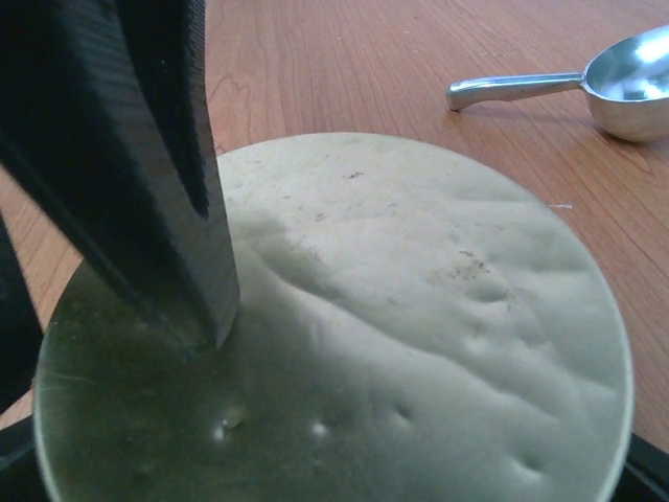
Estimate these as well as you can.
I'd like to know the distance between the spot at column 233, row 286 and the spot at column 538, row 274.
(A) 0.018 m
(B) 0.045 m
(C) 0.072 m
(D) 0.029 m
B
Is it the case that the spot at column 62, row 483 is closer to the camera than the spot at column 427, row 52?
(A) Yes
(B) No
A
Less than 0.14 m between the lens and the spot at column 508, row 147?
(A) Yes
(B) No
B
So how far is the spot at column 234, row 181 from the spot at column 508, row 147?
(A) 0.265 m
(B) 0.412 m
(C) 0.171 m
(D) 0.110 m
C
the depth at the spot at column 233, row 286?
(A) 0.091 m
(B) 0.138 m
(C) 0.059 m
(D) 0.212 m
C
